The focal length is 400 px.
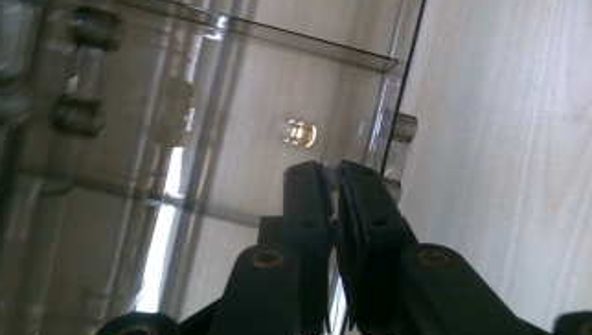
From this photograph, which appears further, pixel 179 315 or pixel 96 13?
pixel 179 315

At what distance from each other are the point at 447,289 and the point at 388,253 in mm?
14

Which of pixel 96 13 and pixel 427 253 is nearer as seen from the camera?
pixel 427 253

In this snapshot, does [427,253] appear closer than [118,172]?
Yes

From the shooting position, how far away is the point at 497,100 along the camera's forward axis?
169 mm

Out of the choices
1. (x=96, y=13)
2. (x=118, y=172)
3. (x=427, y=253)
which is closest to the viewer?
(x=427, y=253)

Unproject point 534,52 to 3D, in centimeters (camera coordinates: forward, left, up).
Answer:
(17.0, -10.1, 4.9)

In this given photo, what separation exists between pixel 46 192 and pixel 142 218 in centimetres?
3.8

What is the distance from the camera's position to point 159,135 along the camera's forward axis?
0.160 metres

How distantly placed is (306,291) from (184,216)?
9.8 centimetres

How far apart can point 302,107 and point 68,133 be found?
87mm

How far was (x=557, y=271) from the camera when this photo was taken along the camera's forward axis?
0.561ft

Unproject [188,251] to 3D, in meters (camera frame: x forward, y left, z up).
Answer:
(0.163, 0.044, -0.034)

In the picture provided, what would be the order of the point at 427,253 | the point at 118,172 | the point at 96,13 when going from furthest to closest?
the point at 118,172 → the point at 96,13 → the point at 427,253

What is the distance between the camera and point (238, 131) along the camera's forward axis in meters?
0.163

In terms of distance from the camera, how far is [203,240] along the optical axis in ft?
0.535

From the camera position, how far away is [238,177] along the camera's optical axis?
163mm

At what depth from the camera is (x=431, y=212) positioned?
0.169 metres

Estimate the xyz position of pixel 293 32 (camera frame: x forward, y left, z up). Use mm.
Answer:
(163, 1, 55)

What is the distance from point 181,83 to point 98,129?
0.055 meters

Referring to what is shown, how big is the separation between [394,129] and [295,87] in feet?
0.144

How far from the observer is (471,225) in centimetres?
16.9

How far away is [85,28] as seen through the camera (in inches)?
4.23
